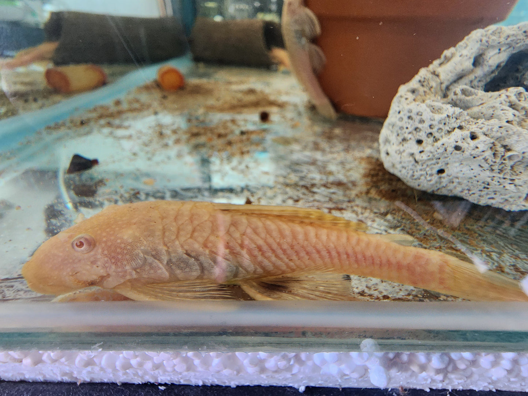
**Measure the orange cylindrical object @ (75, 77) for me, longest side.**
2in

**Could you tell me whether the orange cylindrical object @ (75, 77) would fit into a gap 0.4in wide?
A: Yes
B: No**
B

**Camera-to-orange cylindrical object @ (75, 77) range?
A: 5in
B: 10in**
B

